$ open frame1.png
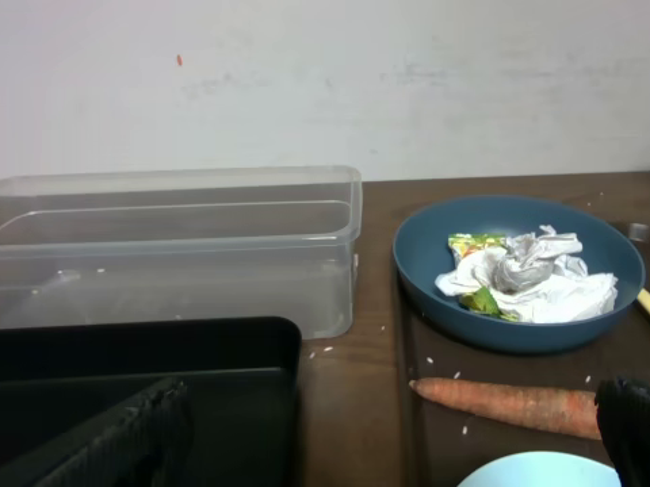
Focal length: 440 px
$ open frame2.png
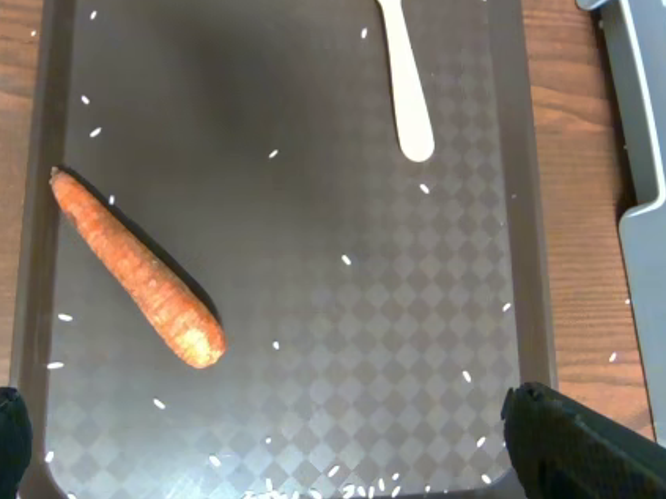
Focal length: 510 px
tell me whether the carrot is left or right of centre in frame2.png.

Left

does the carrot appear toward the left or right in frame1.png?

Right

